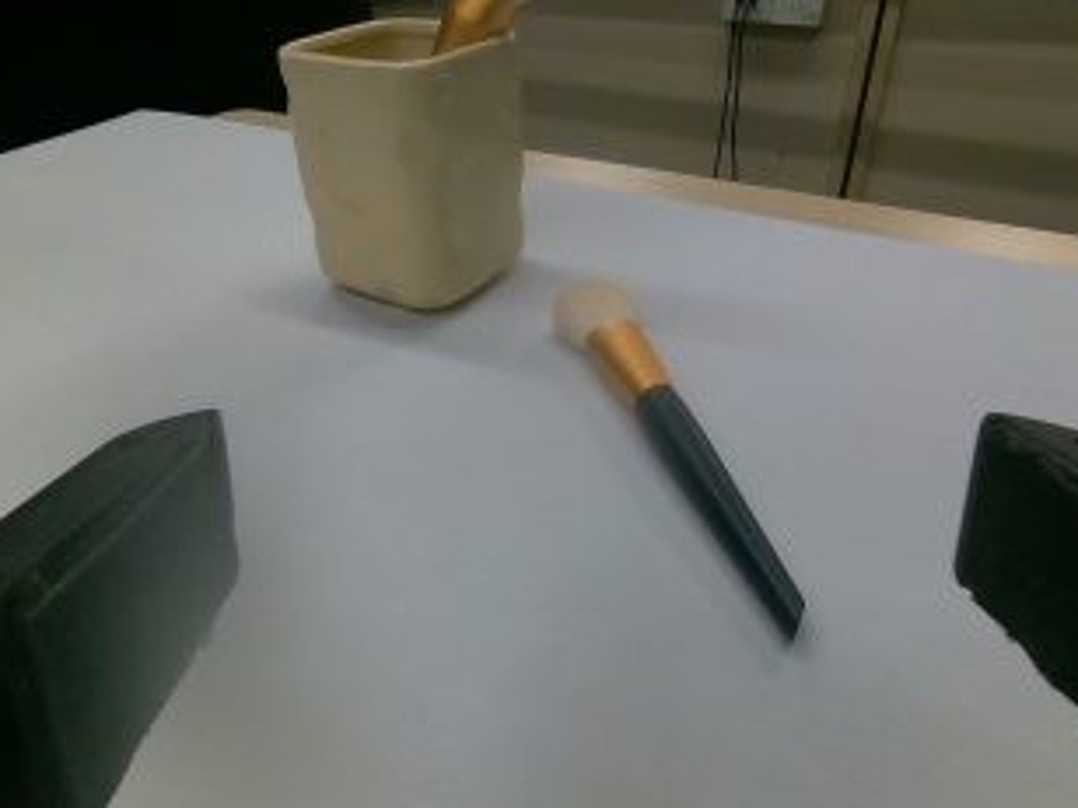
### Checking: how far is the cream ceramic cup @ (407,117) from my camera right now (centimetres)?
about 28.7 centimetres

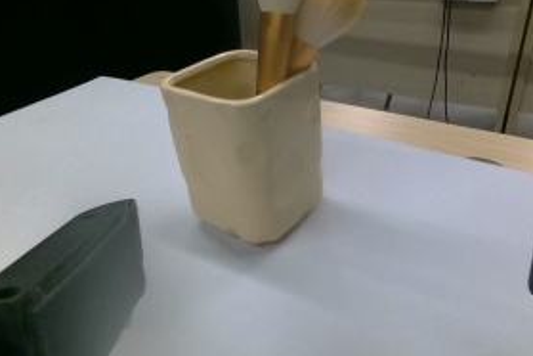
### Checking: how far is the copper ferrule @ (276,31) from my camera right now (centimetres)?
about 23.4 centimetres

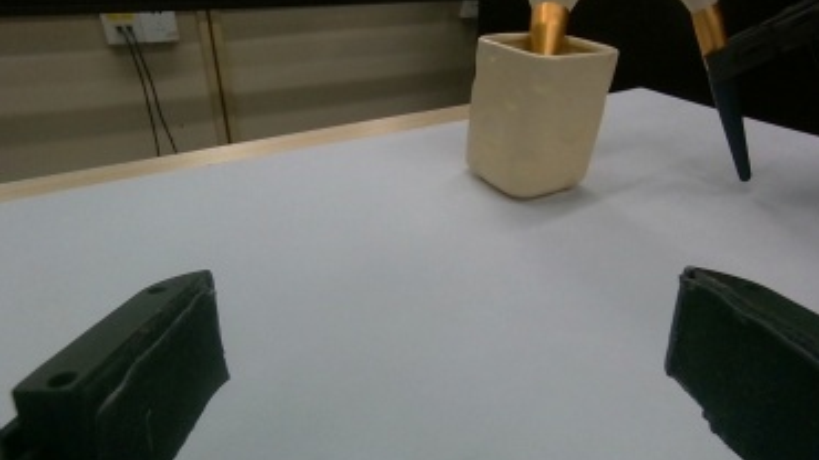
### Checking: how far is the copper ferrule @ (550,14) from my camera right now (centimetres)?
about 36.3 centimetres

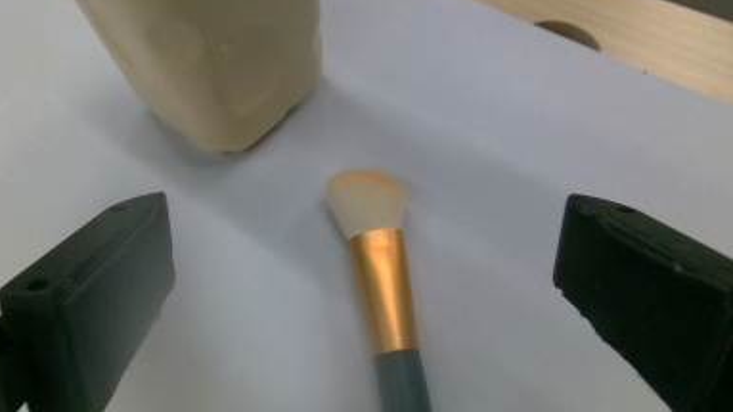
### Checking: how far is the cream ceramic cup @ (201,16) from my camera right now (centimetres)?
about 13.5 centimetres

